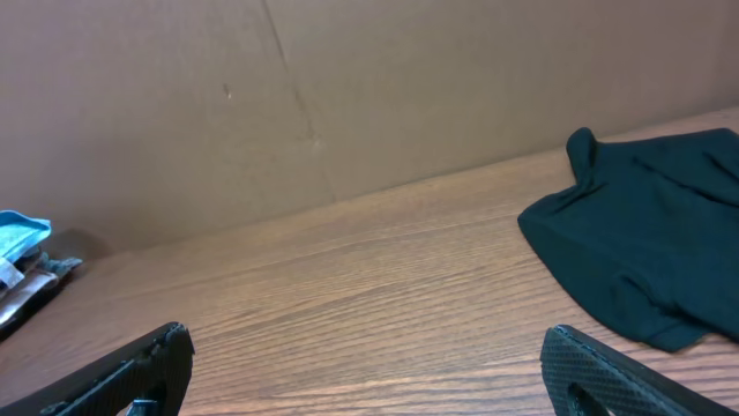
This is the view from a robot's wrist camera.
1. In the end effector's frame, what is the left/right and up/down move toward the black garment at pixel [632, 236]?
The sideways and vertical offset from the gripper's axis to the black garment at pixel [632, 236] is 25.1 centimetres to the right and 10.1 centimetres down.
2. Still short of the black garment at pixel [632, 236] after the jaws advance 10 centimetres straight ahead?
yes
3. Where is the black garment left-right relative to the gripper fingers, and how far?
Centering the tool tip on the black garment calls for a sideways translation of 25.1 centimetres to the right.
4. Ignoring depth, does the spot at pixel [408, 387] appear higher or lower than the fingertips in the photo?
In the photo, the spot at pixel [408, 387] appears lower than the fingertips.
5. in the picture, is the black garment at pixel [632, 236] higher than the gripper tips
Yes.
